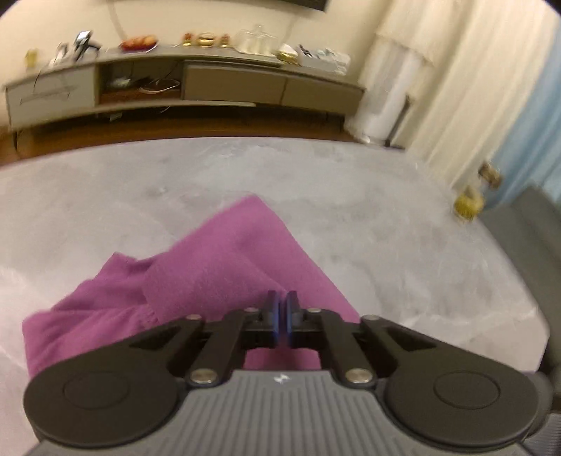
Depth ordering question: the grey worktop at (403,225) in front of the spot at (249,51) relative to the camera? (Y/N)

Y

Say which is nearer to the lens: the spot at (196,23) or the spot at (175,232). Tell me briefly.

The closer one is the spot at (175,232).

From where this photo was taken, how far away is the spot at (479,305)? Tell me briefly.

It's about 36.2 centimetres away.

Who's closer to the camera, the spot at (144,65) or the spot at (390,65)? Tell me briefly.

The spot at (144,65) is closer to the camera.

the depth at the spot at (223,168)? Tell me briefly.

It's about 40.4 centimetres away.

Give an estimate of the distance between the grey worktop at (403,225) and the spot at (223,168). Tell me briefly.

Somewhere around 32.7 centimetres.

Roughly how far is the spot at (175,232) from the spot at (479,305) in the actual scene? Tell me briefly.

Best guess: 49.8 centimetres.

